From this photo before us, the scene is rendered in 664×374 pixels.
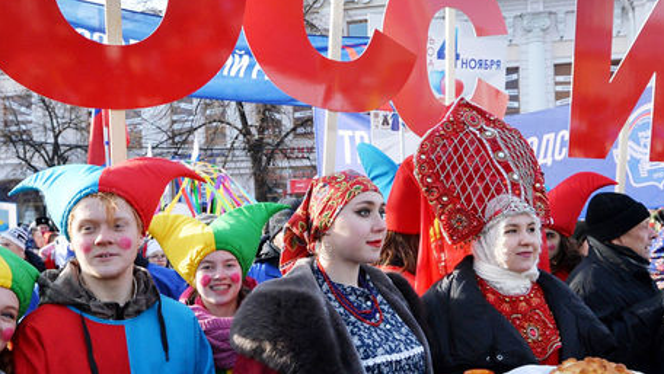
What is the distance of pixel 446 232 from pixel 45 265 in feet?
12.7

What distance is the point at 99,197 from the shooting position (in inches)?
90.5

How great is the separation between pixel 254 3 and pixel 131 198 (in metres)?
1.51

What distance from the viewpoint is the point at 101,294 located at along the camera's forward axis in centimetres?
234

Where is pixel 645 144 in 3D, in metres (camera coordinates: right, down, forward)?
(3.19, -0.44, 8.00)

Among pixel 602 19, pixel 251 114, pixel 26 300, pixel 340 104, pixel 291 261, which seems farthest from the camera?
pixel 251 114

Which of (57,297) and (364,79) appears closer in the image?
(57,297)

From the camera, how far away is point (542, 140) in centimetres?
733

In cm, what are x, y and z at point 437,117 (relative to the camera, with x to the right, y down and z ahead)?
(70, -47, 511)

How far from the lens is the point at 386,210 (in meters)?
3.86

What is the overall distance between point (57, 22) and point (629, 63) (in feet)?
12.6

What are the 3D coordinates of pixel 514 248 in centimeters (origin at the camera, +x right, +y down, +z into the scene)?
(66, 22, 283)

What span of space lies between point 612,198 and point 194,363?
8.54 feet

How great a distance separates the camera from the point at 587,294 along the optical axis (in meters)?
3.78

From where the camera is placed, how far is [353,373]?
231cm

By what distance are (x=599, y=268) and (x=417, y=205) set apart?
99 centimetres

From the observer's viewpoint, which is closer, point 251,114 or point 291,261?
point 291,261

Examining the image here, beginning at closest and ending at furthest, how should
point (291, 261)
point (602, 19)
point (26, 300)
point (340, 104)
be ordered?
point (26, 300)
point (291, 261)
point (340, 104)
point (602, 19)

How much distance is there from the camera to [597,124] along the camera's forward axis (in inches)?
193

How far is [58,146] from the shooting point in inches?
808

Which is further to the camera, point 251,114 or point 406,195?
point 251,114

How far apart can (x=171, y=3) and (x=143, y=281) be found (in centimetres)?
117

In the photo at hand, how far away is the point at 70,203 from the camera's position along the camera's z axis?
2315 millimetres
